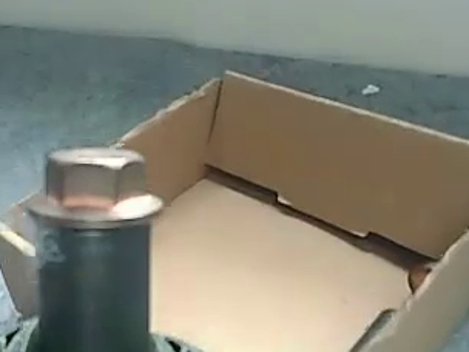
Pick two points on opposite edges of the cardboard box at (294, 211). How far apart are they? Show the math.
Real size ≈ 16.3 cm
Edge pixels: (162, 111), (451, 331)
Apparent size = √((451 − 162)² + (331 − 111)²) = 363 px
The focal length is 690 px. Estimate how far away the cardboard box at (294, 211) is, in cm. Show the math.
Distance from the camera = focal length × real size ÷ apparent size = 690 × 16.3 ÷ 363 = 31.0 cm
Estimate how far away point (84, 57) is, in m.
0.535
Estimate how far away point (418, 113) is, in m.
0.400
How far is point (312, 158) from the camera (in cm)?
32.4
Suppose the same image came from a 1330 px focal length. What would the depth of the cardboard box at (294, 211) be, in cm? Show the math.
Distance from the camera = focal length × real size ÷ apparent size = 1330 × 16.3 ÷ 363 = 59.7 cm
